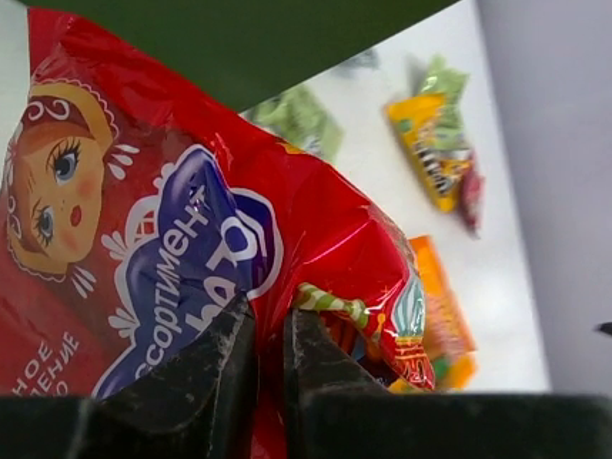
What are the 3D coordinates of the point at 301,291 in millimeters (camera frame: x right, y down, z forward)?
(-1, 14, 126)

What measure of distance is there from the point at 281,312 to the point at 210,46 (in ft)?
0.844

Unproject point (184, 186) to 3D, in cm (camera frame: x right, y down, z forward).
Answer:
(-3.0, -1.1, 13.9)

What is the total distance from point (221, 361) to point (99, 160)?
0.084 m

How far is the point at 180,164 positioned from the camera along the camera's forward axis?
5.55 inches

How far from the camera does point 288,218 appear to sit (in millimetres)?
136

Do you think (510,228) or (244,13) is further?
(510,228)

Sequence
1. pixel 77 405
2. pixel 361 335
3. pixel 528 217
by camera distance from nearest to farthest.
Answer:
1. pixel 77 405
2. pixel 361 335
3. pixel 528 217

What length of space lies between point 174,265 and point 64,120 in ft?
0.190

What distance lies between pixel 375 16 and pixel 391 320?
218 millimetres

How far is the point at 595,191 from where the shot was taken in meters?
0.785

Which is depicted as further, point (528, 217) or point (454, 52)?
point (528, 217)

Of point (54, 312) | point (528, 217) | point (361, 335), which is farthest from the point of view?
point (528, 217)

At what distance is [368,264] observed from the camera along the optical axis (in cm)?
13.3

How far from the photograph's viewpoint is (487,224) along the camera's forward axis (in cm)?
73.5

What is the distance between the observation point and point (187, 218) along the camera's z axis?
0.451ft

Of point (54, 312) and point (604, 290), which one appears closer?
point (54, 312)

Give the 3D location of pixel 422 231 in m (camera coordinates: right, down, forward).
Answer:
(0.128, 0.003, 0.616)

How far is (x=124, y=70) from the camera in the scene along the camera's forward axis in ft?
0.511

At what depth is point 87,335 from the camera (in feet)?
0.514

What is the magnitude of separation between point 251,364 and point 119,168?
71 mm

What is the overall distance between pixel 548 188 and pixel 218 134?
779 mm

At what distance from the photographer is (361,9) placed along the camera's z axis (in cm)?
29.8
